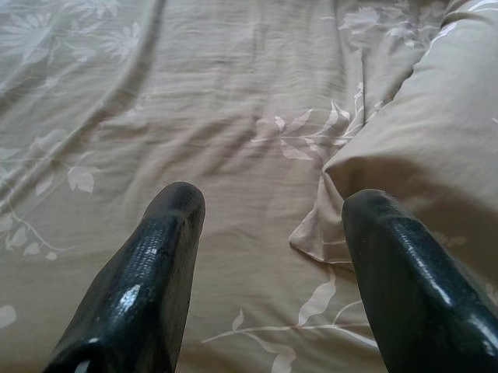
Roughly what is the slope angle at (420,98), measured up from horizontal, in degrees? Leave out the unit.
43
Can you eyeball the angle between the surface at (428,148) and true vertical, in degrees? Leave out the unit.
77
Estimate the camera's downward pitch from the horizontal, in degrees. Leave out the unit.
68
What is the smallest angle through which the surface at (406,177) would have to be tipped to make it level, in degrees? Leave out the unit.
57
